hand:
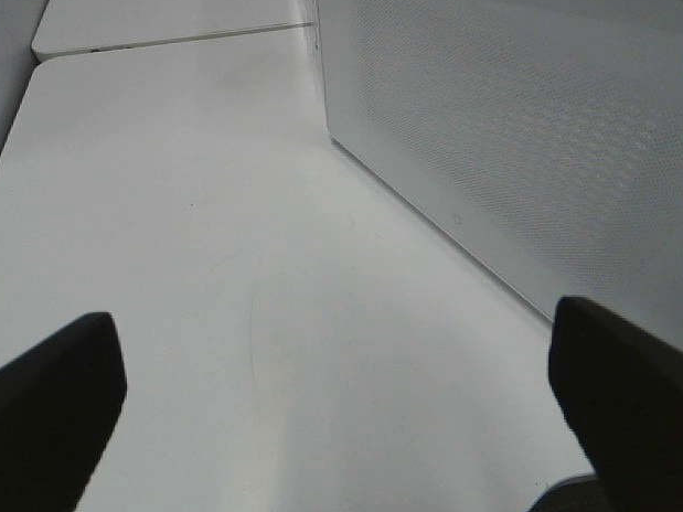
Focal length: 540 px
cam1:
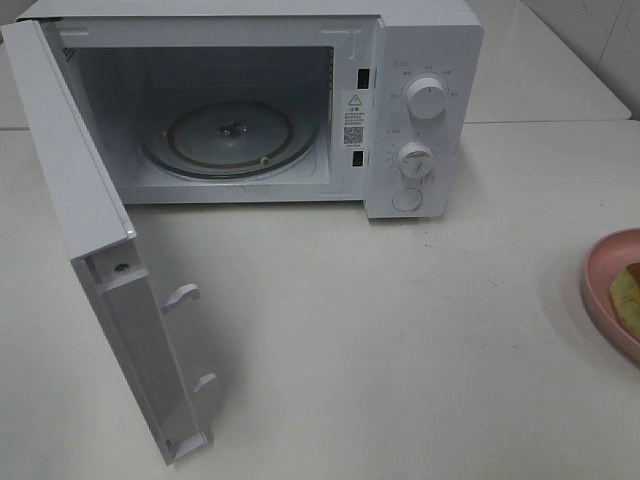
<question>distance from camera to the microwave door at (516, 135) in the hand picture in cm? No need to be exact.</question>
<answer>33 cm.</answer>
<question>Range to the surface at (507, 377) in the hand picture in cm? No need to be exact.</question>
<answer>38 cm.</answer>
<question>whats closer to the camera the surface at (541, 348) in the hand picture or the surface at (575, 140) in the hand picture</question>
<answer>The surface at (575, 140) in the hand picture.</answer>
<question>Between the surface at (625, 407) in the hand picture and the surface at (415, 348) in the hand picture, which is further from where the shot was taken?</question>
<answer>The surface at (415, 348) in the hand picture.</answer>
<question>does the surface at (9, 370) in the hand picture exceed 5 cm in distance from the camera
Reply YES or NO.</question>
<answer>YES.</answer>
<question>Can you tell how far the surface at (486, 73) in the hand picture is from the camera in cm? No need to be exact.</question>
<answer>32 cm.</answer>
